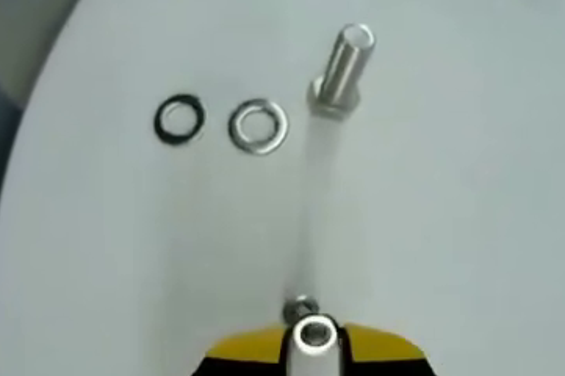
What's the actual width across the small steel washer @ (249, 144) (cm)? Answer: roughly 3.5 centimeters
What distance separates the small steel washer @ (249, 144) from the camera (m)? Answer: roughly 0.196 meters
